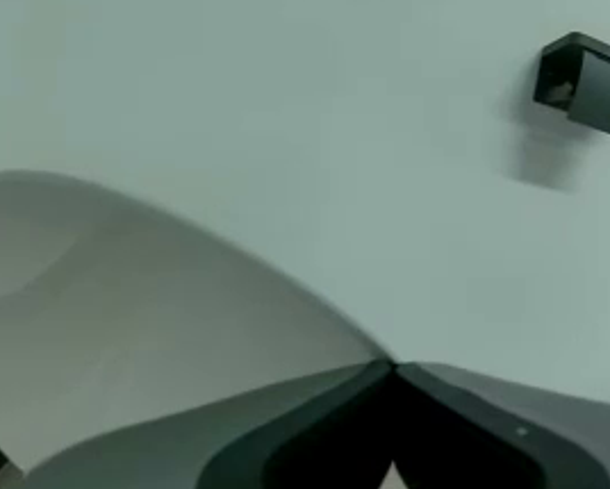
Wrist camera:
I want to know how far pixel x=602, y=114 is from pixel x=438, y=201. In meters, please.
approx. 0.300 meters
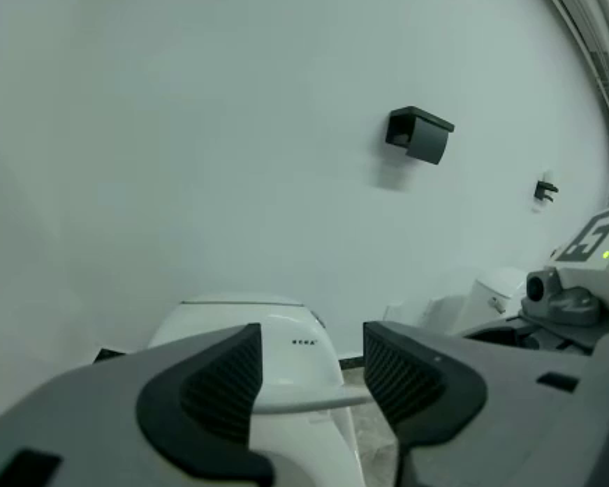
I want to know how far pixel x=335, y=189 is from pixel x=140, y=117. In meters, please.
approx. 0.590 meters
